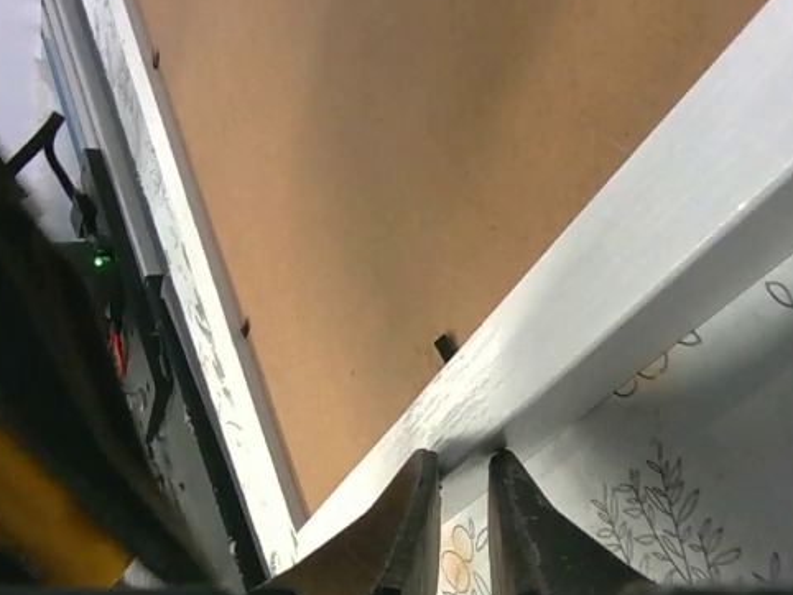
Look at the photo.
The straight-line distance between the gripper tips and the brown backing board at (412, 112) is 8.1 cm.
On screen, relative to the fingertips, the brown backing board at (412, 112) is higher.
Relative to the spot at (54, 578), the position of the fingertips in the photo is higher.
